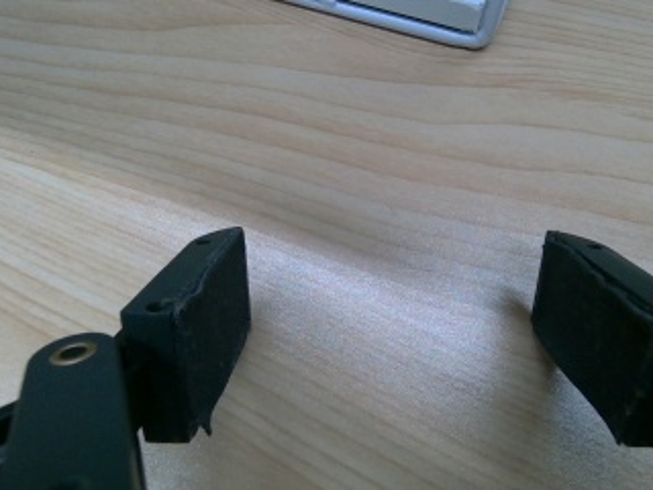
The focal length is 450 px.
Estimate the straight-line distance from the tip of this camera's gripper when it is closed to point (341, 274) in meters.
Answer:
0.013

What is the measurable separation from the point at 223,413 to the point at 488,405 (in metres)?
0.058

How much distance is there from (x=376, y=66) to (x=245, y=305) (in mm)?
92

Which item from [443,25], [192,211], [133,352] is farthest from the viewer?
[443,25]

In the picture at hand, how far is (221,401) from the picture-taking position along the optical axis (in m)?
0.100

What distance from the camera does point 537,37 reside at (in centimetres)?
15.1

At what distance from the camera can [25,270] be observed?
118mm

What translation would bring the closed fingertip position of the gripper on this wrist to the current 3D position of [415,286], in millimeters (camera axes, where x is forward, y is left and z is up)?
(-2, -6, -4)

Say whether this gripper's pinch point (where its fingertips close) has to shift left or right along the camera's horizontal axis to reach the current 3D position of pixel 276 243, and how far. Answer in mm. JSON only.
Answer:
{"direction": "left", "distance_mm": 29}

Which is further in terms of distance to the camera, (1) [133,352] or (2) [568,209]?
(2) [568,209]

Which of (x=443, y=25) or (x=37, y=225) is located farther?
(x=443, y=25)

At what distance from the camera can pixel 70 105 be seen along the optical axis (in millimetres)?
144

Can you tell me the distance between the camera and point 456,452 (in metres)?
0.092

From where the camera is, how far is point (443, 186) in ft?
0.405

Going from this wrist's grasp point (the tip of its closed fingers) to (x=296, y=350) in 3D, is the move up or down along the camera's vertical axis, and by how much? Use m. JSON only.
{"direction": "down", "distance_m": 0.018}

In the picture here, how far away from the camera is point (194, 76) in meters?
0.148

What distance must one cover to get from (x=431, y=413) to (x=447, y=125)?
84mm

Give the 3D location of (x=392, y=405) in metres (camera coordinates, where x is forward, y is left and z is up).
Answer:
(0.097, -0.015, -0.035)

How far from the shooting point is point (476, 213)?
11.9 cm

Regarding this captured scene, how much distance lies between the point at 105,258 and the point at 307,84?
0.080 meters

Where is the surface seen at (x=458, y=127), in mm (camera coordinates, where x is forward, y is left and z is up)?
(133, -40, 36)

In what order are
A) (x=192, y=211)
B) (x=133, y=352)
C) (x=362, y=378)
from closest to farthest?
1. (x=133, y=352)
2. (x=362, y=378)
3. (x=192, y=211)

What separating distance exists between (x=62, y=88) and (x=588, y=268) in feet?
0.523

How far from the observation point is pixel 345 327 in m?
0.106

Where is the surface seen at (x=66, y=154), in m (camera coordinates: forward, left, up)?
(0.135, 0.076, 0.027)

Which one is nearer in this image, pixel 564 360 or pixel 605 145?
pixel 564 360

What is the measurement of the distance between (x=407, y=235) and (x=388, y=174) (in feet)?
0.067
